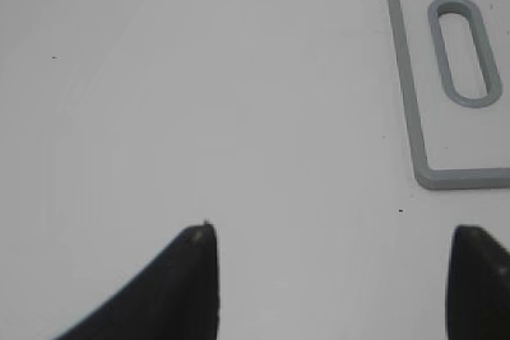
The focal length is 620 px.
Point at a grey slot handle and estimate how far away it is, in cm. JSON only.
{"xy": [443, 5], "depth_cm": 48.8}
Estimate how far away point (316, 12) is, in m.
0.495
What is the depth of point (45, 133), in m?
0.424
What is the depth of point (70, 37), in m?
0.484
